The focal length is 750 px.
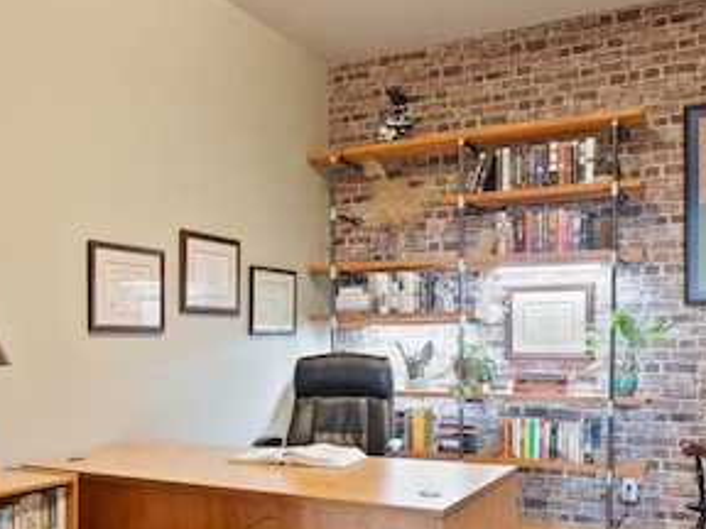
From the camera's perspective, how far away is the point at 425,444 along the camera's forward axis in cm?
460

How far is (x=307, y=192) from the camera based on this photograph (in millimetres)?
5121

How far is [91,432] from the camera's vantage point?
3.34 m

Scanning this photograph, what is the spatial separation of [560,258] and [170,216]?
2.16 meters

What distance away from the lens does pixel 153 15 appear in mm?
3917

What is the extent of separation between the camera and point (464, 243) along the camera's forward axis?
15.8 ft

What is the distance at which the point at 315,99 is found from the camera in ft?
17.4

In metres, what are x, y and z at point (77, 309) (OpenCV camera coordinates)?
(-1.21, 0.21, 3.33)

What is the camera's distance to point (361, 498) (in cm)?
219

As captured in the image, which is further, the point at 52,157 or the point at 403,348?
the point at 403,348

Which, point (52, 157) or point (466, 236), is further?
point (466, 236)

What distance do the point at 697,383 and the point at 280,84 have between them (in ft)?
10.1

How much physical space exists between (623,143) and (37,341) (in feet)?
11.0

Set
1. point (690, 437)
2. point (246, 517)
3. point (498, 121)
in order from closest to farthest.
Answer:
point (246, 517) < point (690, 437) < point (498, 121)

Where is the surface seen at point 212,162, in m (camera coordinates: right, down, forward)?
(-0.77, -0.54, 4.25)

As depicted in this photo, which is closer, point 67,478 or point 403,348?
point 67,478

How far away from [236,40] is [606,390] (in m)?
2.93

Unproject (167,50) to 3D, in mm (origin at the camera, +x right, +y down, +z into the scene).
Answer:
(-938, -1068, 3999)

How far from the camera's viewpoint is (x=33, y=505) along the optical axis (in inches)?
101

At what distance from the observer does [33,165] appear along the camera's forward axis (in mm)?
3203

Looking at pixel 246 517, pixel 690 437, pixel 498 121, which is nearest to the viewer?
pixel 246 517

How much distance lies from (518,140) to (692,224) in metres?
1.14

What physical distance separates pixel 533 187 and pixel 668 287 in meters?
0.96
